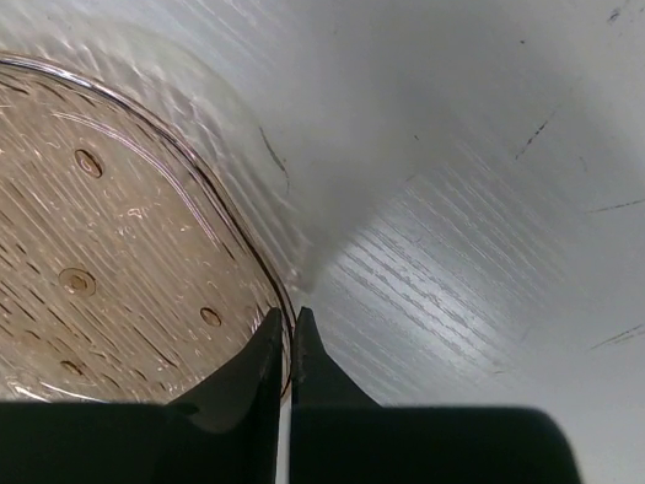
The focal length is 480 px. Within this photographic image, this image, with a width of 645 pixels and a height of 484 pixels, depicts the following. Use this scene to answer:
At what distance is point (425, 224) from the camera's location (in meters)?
0.14

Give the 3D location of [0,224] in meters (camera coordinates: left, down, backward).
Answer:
(0.096, -0.005, -0.141)

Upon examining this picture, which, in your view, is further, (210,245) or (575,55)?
(210,245)

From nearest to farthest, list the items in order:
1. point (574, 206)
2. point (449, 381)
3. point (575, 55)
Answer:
point (575, 55), point (574, 206), point (449, 381)

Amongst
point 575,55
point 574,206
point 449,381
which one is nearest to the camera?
point 575,55

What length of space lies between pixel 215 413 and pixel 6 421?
0.04m

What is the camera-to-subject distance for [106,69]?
0.12m

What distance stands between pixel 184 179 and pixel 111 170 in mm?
20

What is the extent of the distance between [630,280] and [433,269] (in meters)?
0.06

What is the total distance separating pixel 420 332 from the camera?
0.16m

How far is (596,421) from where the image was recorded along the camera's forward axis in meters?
0.18

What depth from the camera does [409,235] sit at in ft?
0.47

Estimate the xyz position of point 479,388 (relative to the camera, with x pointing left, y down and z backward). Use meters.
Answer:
(-0.058, 0.054, -0.177)

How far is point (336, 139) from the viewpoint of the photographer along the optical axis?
12.8cm

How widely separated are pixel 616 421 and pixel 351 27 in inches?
6.82

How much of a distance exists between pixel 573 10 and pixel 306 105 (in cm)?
6.3

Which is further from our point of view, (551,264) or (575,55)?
(551,264)

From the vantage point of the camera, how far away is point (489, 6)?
10.9 cm

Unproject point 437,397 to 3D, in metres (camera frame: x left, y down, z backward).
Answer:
(-0.044, 0.059, -0.181)

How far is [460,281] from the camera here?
0.15 m

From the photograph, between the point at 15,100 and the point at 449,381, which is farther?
the point at 449,381

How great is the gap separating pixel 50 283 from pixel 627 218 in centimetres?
17.4

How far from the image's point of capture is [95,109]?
0.406ft
